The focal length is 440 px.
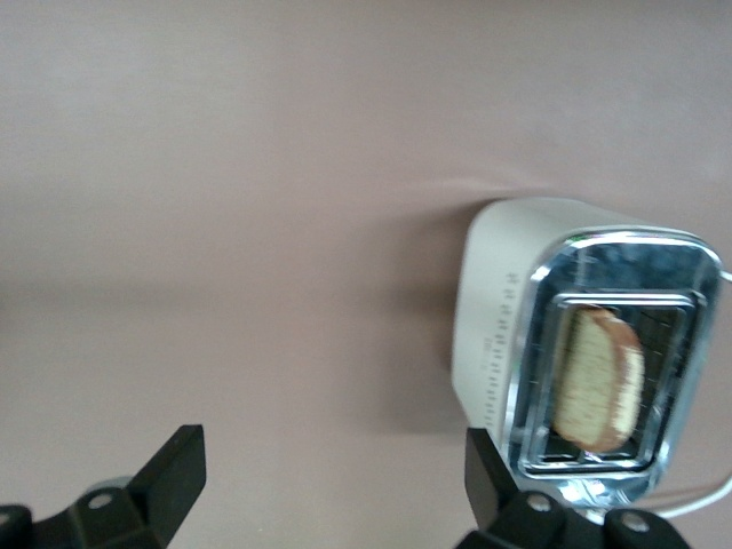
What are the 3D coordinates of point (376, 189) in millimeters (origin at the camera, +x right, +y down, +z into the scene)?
(8, -91, 462)

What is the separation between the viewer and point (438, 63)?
0.431m

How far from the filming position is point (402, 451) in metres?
0.565

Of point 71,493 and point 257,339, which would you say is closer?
point 257,339

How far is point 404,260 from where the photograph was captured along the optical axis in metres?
0.487

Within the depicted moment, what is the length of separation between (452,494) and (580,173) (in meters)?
0.438

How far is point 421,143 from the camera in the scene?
17.79 inches

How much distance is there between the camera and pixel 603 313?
1.051 feet

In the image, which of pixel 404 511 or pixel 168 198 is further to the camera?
pixel 404 511

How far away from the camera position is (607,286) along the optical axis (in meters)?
0.317

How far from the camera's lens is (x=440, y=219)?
477 mm

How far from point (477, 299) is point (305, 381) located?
0.743 ft

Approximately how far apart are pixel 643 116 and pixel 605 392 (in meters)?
0.319

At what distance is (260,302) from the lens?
1.601ft

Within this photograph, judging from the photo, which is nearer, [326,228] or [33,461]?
[326,228]

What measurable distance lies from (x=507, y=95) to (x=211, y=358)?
427mm

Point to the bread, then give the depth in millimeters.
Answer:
(595, 381), 319 millimeters

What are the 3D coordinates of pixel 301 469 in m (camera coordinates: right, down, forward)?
(-0.086, 0.245, 0.560)
